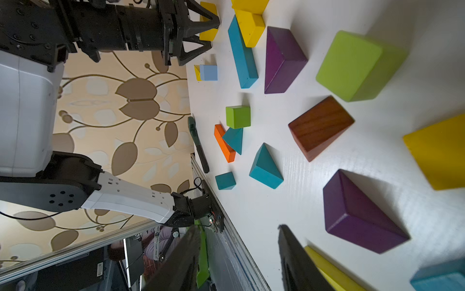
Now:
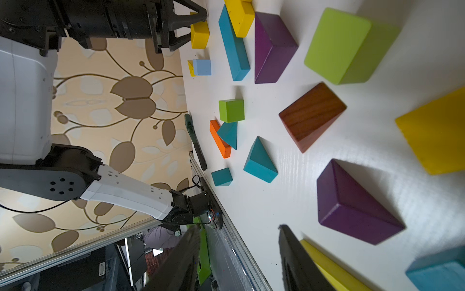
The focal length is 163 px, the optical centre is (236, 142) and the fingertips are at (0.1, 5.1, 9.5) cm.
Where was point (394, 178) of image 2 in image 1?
[399, 190]
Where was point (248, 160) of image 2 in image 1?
[254, 166]
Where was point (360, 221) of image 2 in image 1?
[367, 231]
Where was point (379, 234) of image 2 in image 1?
[384, 244]
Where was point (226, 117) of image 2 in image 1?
[233, 123]
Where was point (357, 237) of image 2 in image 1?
[363, 246]
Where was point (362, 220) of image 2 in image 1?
[368, 229]
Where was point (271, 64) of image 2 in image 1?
[281, 76]
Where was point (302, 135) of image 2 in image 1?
[311, 146]
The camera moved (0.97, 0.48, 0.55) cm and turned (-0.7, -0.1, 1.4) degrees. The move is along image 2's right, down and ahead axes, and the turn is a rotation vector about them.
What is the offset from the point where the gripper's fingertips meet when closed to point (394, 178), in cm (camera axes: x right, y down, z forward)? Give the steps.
Same point in image 1: (399, 190)
Lens distortion: small
Corrected for the turn = (399, 190) rotated by (0.7, 0.1, -1.4) degrees = (400, 184)
Disparity in x = 400 - 394 = 6 px, too small to triangulate
Depth ~ 10.2 cm
Right of the camera ~ 9.9 cm
Down from the camera ~ 2.1 cm
Offset = (right, down, depth) - fingertips = (9.9, 2.1, 10.2) - (0.1, 5.1, 9.5) = (9.8, -3.0, 0.7) cm
Would closing now pinch that exact spot? no
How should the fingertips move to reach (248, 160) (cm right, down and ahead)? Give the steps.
Same point in image 1: (254, 166)
Lens distortion: small
Corrected for the turn = (254, 166) rotated by (0.7, 0.1, -1.4) degrees = (255, 164)
Disparity in x = 255 - 248 = 7 px, too small to triangulate
Depth ~ 20.7 cm
Right of the camera ~ 1.6 cm
Down from the camera ~ 2.1 cm
Offset = (right, down, depth) - fingertips = (1.6, 2.1, 20.7) - (0.1, 5.1, 9.5) = (1.5, -3.0, 11.2) cm
Would closing now pinch that exact spot? no
